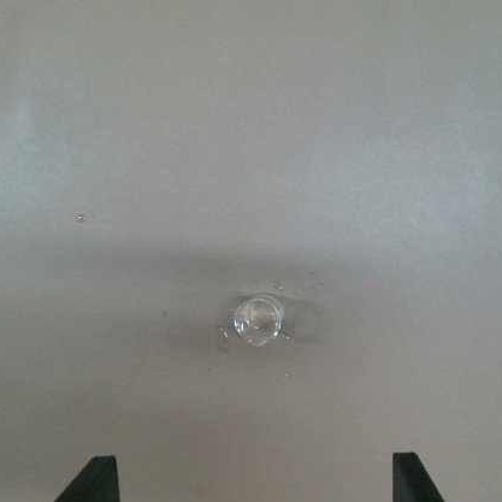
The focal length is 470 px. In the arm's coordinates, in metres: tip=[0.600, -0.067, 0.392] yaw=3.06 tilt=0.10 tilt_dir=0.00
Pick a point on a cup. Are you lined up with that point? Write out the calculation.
Cup: pixel (259, 319)
Spot straight below the gripper: (309, 299)
Error right in the image ≈ -0.061 m
Error up in the image ≈ -0.025 m
Image right, in the arm's axes = (cos(yaw), sin(yaw)) = (cos(3.06), sin(3.06)) = (-0.997, 0.082)
Image up, in the arm's axes = (-sin(yaw), cos(yaw)) = (-0.082, -0.997)
Move = error right * image right + error up * image up = -0.061 * (-0.997, 0.082) + (-0.025) * (-0.082, -0.997) = (0.063, 0.020) m
New position = tip + move = (0.600, -0.067) + (0.063, 0.020) = (0.663, -0.047) m
Length of the move = sqrt(0.063^2 + 0.020^2) = 0.066 m
Lined up (within 0.02 m)? 0.066 >= 0.02, so no
